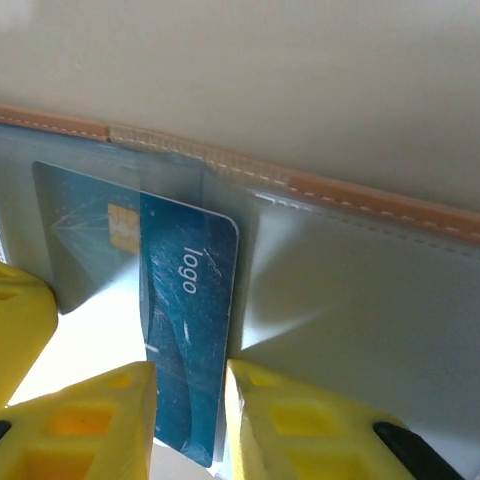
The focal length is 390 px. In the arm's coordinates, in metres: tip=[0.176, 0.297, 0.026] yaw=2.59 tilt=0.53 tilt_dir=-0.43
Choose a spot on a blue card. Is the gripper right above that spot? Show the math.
Blue card: at (188, 300)
Where the gripper would land: (203, 364)
Offset right in the image ~ -0.004 m
Offset up in the image ~ 0.018 m
Image right, in the arm's axes = (cos(yaw), sin(yaw)) = (cos(2.59), sin(2.59)) = (-0.852, 0.524)
Image up, in the arm's axes = (-sin(yaw), cos(yaw)) = (-0.524, -0.852)
Move = offset right * image right + offset up * image up = -0.004 * (-0.852, 0.524) + 0.018 * (-0.524, -0.852) = (-0.006, -0.017) m
Target = tip + move = (0.176, 0.297) + (-0.006, -0.017) = (0.170, 0.280) m
Length of the move = sqrt((-0.006)**2 + (-0.017)**2) = 0.018 m
Lined up (within 0.02 m)? 0.018 < 0.02, so yes
